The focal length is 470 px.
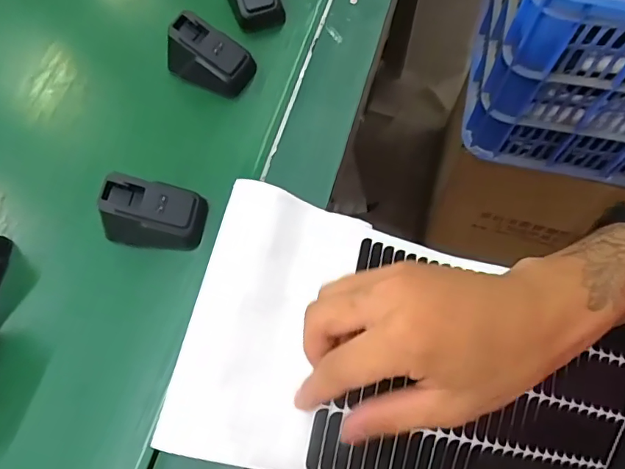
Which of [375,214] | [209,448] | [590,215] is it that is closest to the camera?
[209,448]

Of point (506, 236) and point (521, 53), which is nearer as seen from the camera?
point (521, 53)

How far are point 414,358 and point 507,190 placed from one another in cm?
71.7

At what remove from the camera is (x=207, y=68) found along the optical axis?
374 mm

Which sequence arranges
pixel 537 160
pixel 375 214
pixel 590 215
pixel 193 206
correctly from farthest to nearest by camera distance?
pixel 375 214, pixel 590 215, pixel 537 160, pixel 193 206

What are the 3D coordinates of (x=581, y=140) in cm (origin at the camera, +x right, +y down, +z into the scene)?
(37.4, -13.0, 65.5)

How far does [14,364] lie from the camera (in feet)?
1.079

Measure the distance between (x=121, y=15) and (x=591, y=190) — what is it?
1183mm

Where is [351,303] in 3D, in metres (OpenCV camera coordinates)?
(0.020, 0.035, 0.240)

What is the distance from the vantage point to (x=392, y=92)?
49.49 inches

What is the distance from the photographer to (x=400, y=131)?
3.879 feet

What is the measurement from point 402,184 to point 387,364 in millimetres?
947

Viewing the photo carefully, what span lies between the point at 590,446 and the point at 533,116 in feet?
1.445

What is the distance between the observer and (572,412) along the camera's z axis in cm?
33.2

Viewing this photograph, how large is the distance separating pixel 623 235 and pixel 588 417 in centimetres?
14.6

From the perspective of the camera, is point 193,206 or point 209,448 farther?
point 193,206

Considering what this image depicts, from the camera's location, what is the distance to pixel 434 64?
1.245 metres

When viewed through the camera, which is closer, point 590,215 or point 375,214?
point 590,215

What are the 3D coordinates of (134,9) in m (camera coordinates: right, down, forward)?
(-0.467, -0.589, 1.236)

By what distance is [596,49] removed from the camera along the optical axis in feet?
1.712

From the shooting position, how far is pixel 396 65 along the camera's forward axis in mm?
1220

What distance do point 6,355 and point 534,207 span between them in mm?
797

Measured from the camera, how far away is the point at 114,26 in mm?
1266
